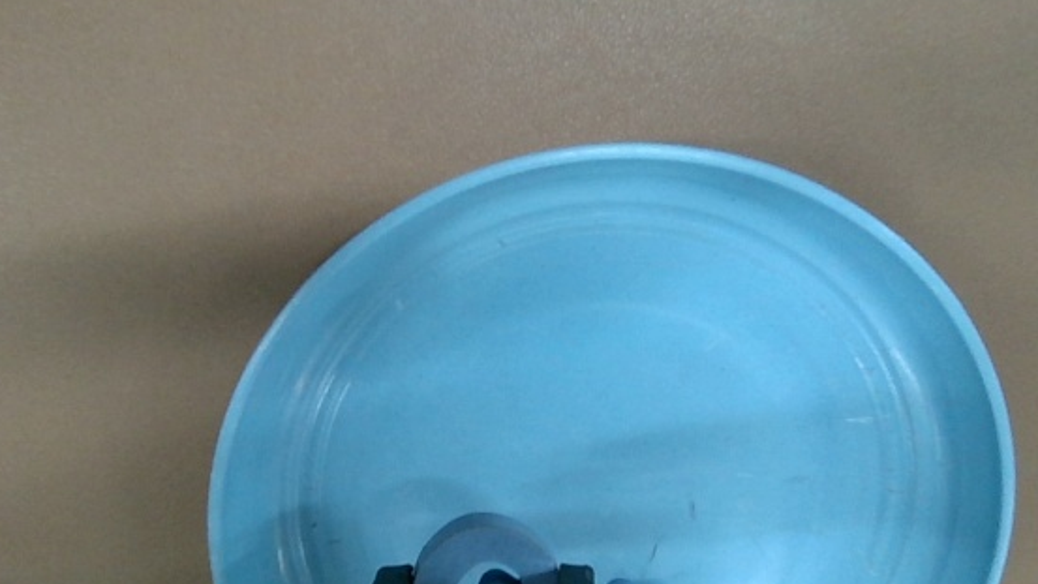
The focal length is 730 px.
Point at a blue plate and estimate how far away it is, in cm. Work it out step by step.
Pixel: (667, 357)
Endpoints: (236, 390), (1013, 469)
Size in pixels = √((1013 − 236)² + (469 − 390)²) = 781 px
Physical size ≈ 18.2 cm
Distance from the camera = focal length × physical size ÷ size in pixels = 730 × 18.2 ÷ 781 = 17.0 cm
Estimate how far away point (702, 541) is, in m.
0.201
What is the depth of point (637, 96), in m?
0.173
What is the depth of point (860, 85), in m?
0.174
